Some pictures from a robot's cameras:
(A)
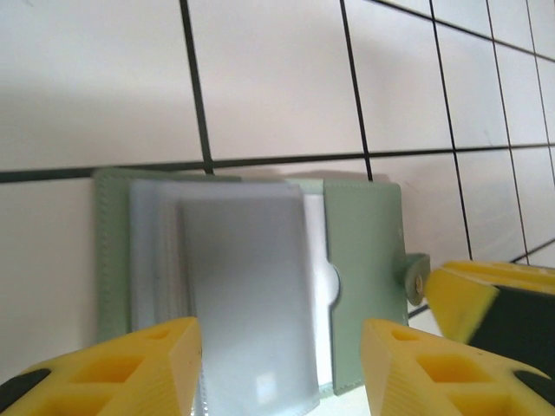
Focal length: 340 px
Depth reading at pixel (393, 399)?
0.071 m
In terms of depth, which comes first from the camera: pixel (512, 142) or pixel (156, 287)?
pixel (156, 287)
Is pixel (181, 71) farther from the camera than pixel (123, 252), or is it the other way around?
pixel (181, 71)
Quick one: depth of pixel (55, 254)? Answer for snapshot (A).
0.110 m
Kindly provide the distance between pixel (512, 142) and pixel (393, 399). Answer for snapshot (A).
0.332 m
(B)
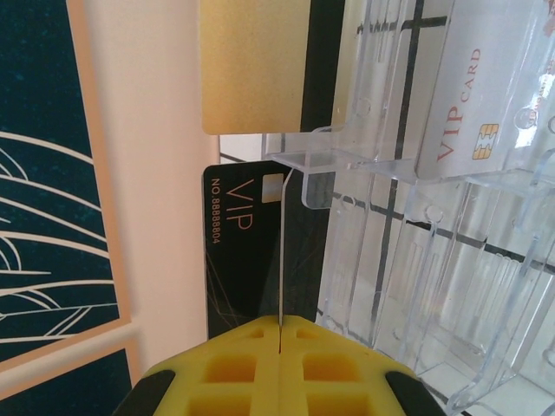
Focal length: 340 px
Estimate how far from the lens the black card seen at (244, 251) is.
0.132 m
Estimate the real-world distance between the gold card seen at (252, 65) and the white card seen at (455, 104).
0.061 m
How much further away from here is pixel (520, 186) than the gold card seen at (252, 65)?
0.036 m
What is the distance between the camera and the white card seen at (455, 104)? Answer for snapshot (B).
0.096 m
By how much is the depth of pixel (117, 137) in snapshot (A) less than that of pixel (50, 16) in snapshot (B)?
0.134 m
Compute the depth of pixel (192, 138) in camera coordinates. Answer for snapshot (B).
0.354 m
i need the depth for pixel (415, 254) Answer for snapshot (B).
0.193 m
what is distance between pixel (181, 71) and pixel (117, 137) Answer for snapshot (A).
0.039 m
